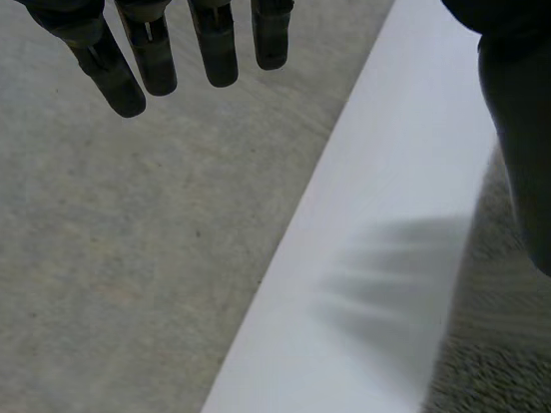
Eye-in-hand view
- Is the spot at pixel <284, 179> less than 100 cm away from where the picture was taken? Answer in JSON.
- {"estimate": true}
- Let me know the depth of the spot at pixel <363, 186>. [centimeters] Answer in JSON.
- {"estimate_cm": 36.5}
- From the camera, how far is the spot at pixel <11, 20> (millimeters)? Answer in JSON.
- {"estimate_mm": 443}
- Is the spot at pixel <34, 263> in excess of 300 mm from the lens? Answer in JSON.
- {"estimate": true}
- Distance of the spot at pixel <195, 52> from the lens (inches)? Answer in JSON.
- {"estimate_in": 19.9}
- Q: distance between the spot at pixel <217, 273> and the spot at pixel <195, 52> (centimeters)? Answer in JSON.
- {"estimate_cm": 28.3}
